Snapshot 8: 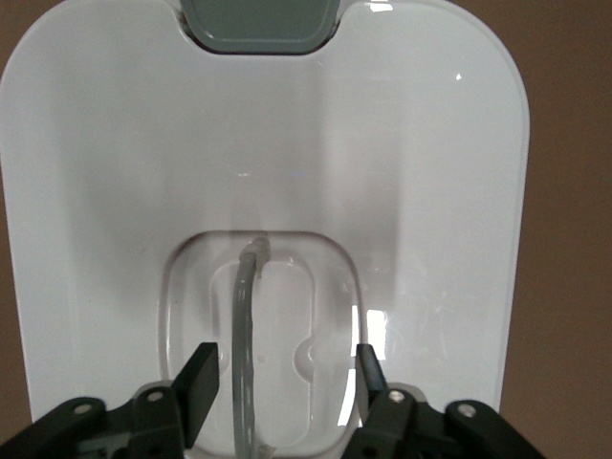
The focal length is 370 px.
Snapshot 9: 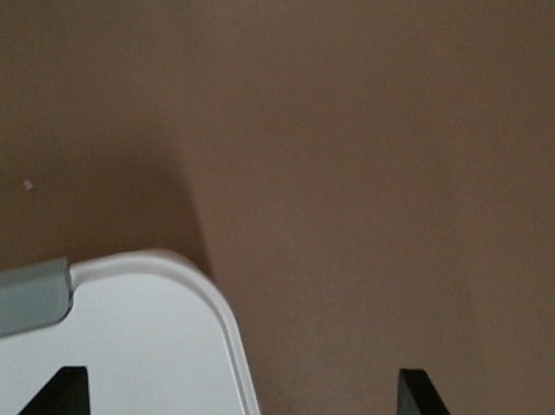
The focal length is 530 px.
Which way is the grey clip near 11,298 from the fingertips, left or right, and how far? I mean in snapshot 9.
Left: 135 mm
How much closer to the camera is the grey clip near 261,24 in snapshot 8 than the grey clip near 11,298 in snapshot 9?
144 mm
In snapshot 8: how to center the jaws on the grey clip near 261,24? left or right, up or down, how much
Left: 8 mm and up: 145 mm
